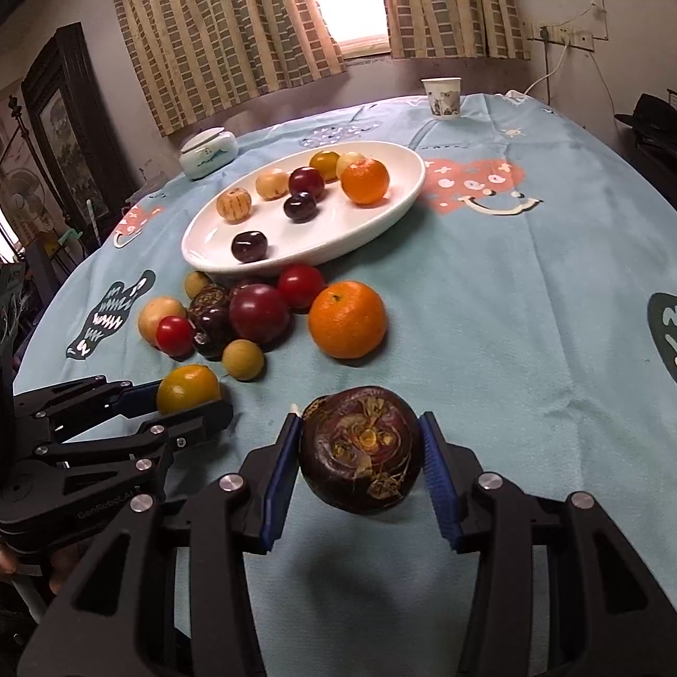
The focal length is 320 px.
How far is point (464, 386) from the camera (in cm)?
15.7
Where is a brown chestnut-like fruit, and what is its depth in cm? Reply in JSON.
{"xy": [362, 447], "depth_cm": 9.7}
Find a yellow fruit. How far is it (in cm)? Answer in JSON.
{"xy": [243, 360], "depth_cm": 18.0}
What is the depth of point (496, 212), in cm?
24.9
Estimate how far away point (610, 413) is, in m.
0.12
